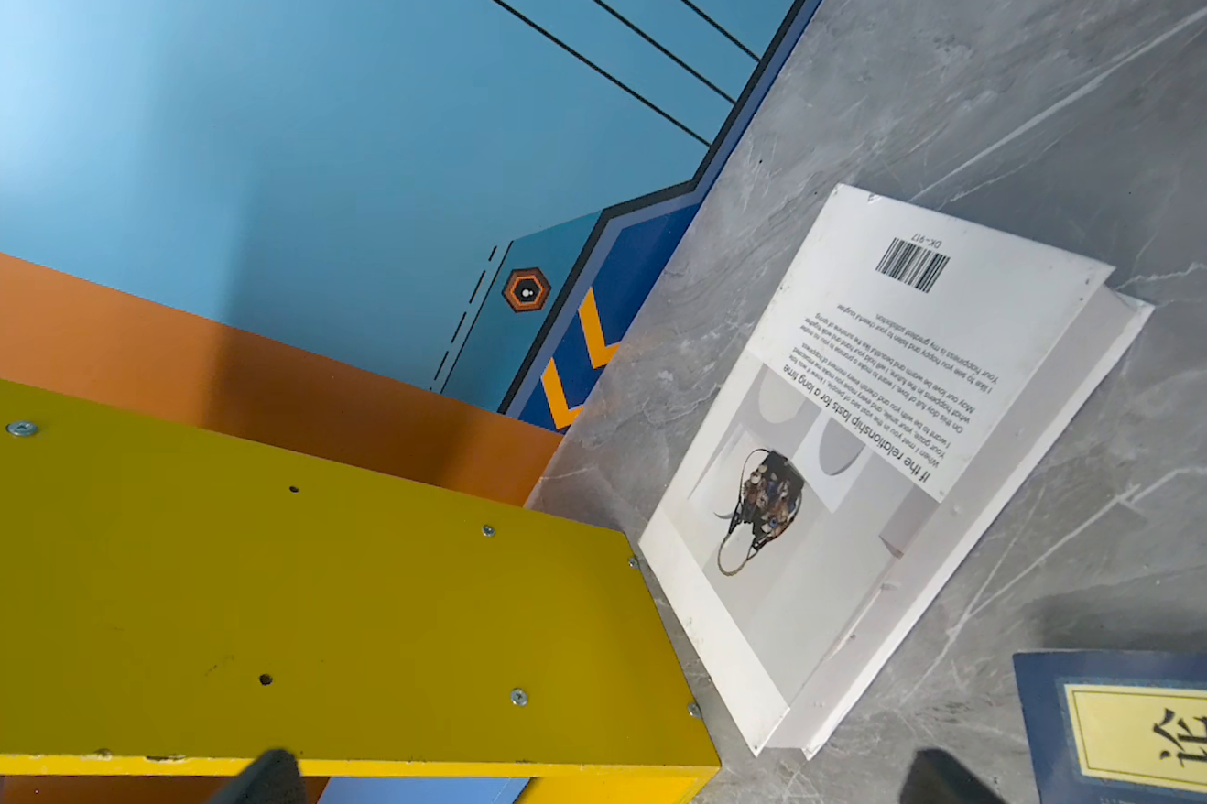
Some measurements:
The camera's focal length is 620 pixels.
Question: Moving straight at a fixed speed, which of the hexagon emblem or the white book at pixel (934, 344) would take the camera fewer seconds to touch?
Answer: the white book

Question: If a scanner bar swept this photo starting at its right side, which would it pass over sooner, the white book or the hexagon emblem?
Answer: the white book

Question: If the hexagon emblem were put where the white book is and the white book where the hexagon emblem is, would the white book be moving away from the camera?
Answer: yes

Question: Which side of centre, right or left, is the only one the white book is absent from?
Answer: left

